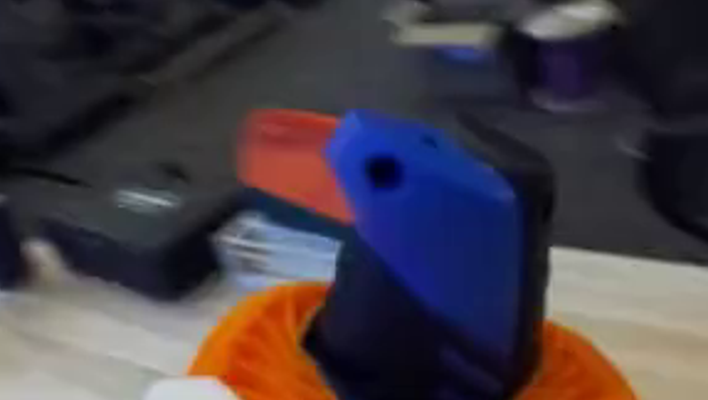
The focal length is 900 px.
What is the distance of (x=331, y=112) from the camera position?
12.163 ft

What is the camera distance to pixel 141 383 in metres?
0.801

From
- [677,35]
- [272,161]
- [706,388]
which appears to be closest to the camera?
[706,388]

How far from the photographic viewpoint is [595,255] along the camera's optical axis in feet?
2.626

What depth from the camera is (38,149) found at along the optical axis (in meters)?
4.001

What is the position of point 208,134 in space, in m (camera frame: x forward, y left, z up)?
(3.821, 0.602, 0.270)

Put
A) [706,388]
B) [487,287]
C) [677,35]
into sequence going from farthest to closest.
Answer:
[677,35] > [706,388] > [487,287]

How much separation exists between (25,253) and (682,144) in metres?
1.121

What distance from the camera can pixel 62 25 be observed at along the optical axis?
4801 mm

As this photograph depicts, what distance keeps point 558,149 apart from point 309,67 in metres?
1.619

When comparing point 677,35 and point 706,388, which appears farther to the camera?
point 677,35

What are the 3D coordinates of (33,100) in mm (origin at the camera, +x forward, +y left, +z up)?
(4329, 1490, 462)

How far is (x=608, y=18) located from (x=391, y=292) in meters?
3.193

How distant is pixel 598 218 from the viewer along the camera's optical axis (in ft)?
8.253

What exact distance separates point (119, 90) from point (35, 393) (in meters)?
3.774

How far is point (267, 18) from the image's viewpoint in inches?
201.37

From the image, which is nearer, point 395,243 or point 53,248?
point 395,243

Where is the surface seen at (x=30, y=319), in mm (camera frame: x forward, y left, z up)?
(958, 336, -126)

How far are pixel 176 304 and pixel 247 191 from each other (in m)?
0.134

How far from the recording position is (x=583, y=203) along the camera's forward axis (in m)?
2.618

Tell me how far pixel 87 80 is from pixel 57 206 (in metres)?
3.754

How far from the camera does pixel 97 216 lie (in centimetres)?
99.2

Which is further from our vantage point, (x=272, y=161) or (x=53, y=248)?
(x=53, y=248)
